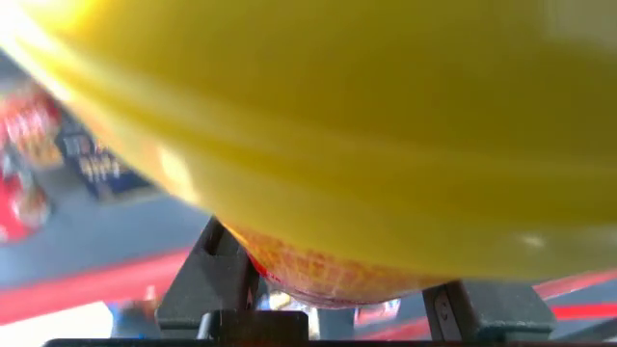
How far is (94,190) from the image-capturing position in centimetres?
37.0

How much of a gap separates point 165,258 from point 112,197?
0.372ft

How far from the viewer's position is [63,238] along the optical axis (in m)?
0.348

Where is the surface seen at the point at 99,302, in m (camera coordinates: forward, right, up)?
(0.334, -0.222, -0.133)

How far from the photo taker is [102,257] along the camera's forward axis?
1.091ft

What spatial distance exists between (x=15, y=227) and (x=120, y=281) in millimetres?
141

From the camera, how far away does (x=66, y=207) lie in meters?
0.374

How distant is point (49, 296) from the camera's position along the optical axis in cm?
31.8

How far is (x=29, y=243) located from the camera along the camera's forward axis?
1.129ft

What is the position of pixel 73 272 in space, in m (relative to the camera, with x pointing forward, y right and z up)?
(0.321, -0.241, -0.098)

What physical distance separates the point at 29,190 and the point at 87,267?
0.434ft

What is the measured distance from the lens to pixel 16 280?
319 millimetres

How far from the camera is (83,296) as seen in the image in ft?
1.071

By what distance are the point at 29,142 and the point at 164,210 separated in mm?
191

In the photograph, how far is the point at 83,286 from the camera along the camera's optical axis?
0.322 meters

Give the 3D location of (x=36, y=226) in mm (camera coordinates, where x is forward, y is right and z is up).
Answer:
(356, -310, -57)

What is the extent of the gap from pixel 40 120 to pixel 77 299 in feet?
0.745

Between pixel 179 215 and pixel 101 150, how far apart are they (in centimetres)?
10.9
